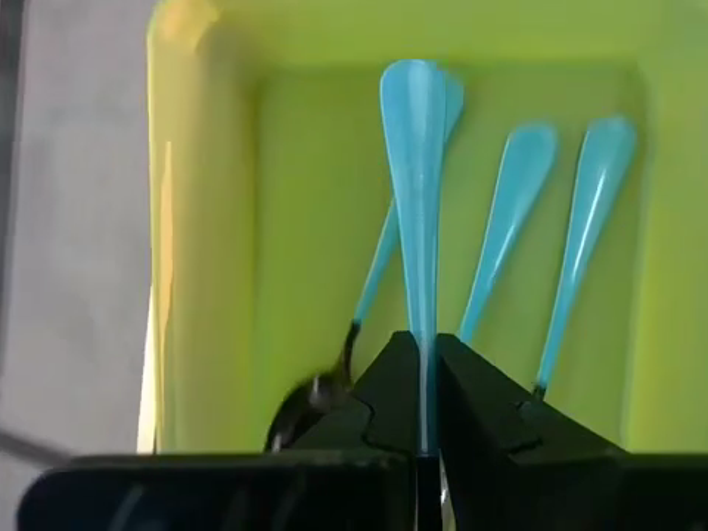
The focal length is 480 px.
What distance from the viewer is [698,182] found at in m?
0.151

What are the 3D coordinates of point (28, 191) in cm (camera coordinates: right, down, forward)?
(-83.1, -19.1, 126.7)

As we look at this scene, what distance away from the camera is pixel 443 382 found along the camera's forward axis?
0.280 feet

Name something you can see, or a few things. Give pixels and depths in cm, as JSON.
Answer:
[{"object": "teal spoon", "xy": [412, 176], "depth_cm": 12.3}]

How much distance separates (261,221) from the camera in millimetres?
225

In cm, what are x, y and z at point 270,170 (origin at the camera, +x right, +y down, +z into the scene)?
(-3.8, -4.3, 22.1)

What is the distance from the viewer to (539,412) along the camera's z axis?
6.7 cm

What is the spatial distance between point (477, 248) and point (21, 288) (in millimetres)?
1438

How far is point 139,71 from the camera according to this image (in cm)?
116.1

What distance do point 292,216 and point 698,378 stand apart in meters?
0.169

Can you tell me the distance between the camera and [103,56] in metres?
1.180

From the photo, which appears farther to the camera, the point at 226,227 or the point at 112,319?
the point at 112,319

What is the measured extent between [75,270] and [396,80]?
1.331 metres

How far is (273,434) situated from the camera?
222mm

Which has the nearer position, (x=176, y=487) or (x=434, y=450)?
(x=176, y=487)

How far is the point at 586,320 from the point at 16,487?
1.672m

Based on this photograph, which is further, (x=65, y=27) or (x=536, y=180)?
(x=65, y=27)

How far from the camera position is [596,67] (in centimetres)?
18.3
